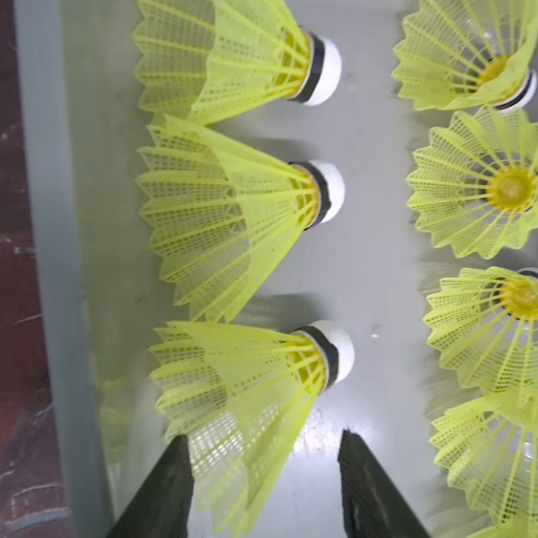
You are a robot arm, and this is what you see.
When the shallow grey-beige plastic tray at (358, 271) is dragged toward the photo's centre, which side of it trails, left or right?
Right.
To get the shallow grey-beige plastic tray at (358, 271) out of the picture by the longest sideways route, do I slide it right or left?
Left.
